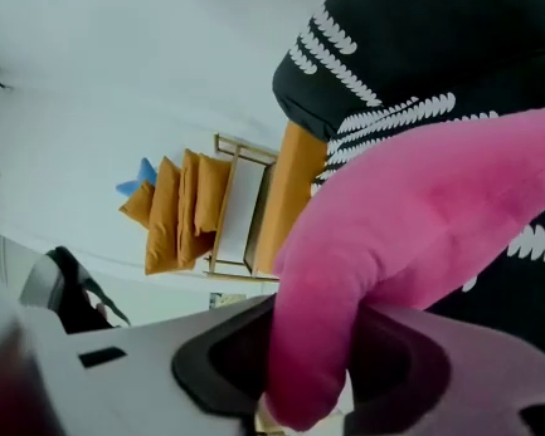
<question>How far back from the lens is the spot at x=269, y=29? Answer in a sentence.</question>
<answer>That's 37.3 centimetres.</answer>
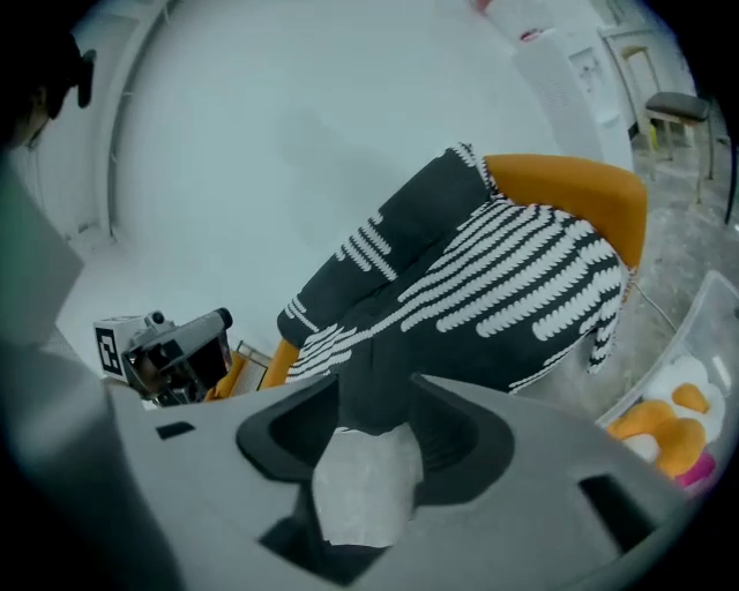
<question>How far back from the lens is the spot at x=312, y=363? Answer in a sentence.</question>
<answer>That's 93.4 centimetres.</answer>
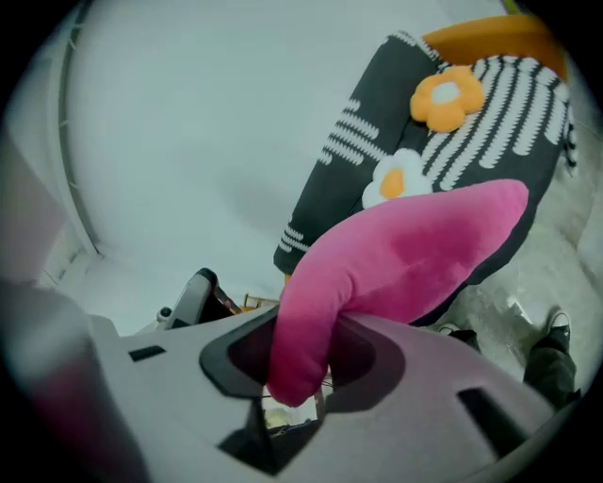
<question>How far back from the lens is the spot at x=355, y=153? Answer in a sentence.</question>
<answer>That's 57.1 centimetres.</answer>
